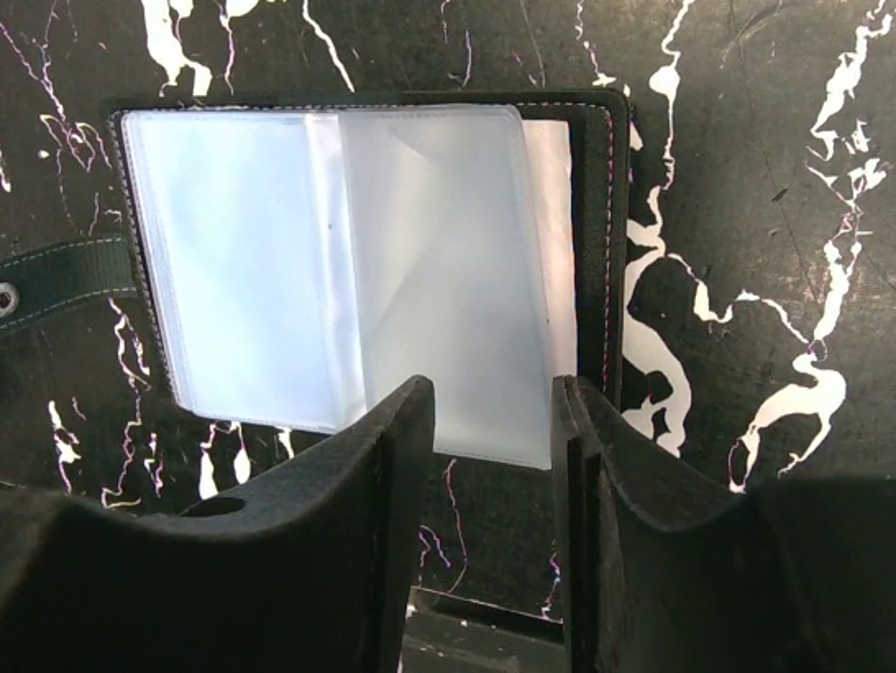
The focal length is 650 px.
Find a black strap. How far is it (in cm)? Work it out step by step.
Pixel: (50, 279)
Endpoints: (50, 247), (69, 308)
Span in pixels = sqrt((69 - 50)**2 + (308 - 247)**2) = 64 px
Actual span ~ 2.0 cm
Depth = focal length * actual span / span in pixels = 650 * 2.0 / 64 = 20.3 cm
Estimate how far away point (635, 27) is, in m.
0.15
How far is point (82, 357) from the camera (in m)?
0.23
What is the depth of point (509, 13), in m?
0.16
